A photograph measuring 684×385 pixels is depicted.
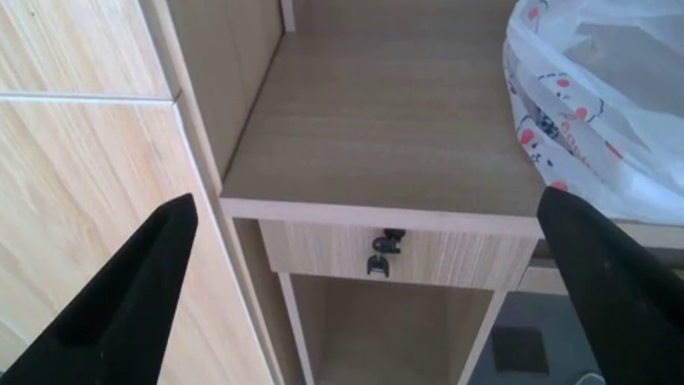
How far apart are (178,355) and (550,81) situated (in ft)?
2.138

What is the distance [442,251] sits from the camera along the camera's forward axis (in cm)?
48.3

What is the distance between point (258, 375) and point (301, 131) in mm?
449

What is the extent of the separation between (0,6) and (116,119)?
103mm

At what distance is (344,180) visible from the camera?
0.459 meters

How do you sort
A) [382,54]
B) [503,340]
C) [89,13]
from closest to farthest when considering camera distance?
[89,13]
[382,54]
[503,340]

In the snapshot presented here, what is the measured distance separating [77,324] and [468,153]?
441 mm

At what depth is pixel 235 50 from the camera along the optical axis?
47.0 centimetres

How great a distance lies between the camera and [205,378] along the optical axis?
2.592 feet

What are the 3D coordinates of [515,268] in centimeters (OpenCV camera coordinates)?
(18.2, 8.1, 49.3)

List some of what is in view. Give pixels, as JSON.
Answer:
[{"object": "bag", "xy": [637, 90]}]

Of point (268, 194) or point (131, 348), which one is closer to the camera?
point (131, 348)

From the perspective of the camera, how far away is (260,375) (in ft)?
2.453

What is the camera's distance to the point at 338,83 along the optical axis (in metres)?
0.563

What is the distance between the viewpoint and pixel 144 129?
385 millimetres

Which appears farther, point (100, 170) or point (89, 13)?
point (100, 170)

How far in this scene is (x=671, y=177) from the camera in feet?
1.093

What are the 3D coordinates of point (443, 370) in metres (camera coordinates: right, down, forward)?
(0.197, 0.341, 0.883)
